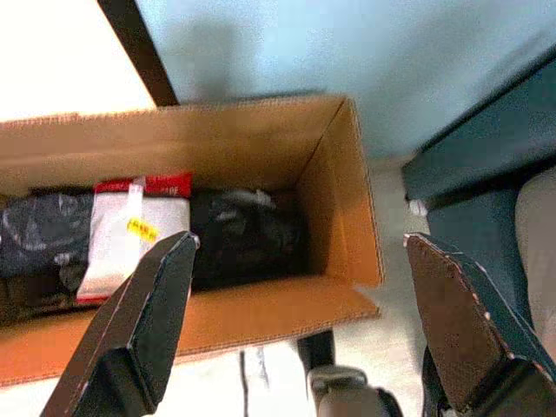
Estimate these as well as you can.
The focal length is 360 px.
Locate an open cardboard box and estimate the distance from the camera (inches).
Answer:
(x=334, y=166), 16.1 inches
